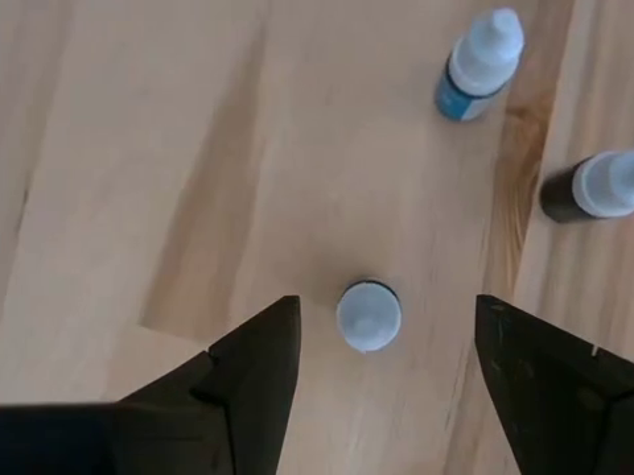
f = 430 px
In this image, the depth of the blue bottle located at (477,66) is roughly 0.107 meters.
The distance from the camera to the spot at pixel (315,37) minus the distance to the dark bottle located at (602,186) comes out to 0.046 meters.
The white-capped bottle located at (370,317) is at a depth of 0.112 meters.
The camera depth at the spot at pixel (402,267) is 0.144 meters.
